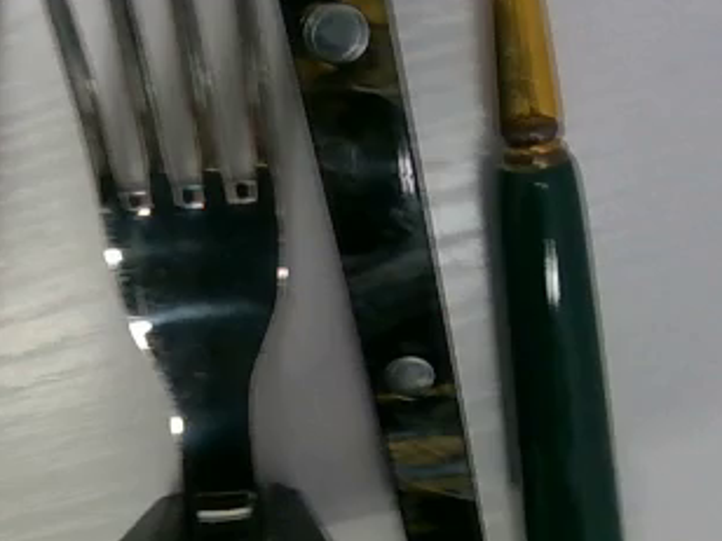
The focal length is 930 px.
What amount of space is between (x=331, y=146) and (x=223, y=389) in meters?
0.037

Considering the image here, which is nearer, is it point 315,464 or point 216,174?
point 216,174

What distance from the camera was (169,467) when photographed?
5.32 inches

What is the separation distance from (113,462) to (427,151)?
0.064m

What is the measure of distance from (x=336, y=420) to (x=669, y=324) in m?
0.048

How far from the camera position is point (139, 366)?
128 millimetres

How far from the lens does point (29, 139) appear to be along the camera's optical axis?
0.371 ft

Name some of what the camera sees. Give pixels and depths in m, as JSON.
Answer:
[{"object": "teal-handled fork", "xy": [193, 322], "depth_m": 0.120}]

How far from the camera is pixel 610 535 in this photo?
0.138m

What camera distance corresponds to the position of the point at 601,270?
128 mm

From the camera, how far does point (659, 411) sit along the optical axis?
0.138 meters

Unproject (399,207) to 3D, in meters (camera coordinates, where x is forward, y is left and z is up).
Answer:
(0.116, -0.004, 0.007)

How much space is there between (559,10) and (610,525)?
7.3cm

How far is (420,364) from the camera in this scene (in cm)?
12.6

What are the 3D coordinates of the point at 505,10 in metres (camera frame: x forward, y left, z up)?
(0.110, -0.016, 0.029)

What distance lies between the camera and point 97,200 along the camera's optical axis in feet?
0.382

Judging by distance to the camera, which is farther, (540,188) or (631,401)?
(631,401)
